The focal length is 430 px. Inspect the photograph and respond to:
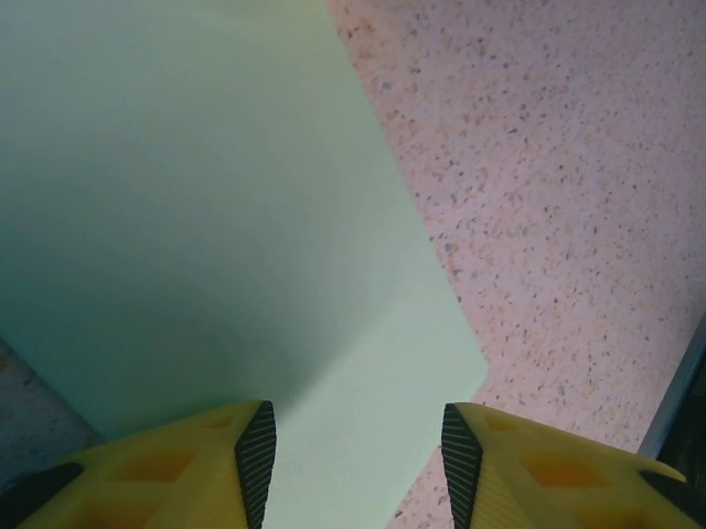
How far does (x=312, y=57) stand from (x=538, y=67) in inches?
4.15

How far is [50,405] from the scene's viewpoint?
0.076 m

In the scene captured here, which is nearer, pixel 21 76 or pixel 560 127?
pixel 21 76

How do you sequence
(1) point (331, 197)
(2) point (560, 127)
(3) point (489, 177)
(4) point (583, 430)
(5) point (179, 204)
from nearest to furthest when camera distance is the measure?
(5) point (179, 204) < (1) point (331, 197) < (3) point (489, 177) < (2) point (560, 127) < (4) point (583, 430)

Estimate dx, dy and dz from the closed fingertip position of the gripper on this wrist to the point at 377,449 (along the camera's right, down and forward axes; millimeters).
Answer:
(6, 20, 33)

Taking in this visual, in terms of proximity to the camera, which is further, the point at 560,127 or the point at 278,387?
the point at 560,127

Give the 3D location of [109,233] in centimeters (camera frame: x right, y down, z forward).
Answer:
(-4.5, -0.6, 8.0)

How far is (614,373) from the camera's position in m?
0.230

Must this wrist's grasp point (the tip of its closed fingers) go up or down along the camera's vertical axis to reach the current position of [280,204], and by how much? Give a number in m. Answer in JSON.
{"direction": "up", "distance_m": 0.048}

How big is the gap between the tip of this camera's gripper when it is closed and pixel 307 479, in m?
0.031

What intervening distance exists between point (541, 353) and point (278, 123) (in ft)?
0.474

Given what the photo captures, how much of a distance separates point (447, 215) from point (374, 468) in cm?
8.1

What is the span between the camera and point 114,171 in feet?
0.261

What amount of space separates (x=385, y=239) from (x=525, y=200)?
0.074 meters

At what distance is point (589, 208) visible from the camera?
0.199 meters

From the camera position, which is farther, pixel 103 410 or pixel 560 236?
pixel 560 236

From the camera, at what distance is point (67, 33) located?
74 mm

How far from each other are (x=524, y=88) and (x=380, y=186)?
0.270 ft

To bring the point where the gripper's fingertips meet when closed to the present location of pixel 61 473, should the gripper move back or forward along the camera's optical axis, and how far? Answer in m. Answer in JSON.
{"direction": "back", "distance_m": 0.033}

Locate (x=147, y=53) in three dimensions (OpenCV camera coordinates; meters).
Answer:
(-0.039, -0.040, 0.081)

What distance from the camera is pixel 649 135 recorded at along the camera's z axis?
0.238 meters

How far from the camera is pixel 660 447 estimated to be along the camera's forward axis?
28.6 centimetres

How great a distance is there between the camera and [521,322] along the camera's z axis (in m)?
0.169

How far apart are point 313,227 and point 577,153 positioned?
0.141 metres

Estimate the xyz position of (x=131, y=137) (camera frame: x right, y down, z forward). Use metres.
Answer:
(-0.042, -0.024, 0.081)

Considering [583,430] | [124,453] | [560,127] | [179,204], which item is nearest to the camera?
[124,453]

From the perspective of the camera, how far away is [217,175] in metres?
0.091
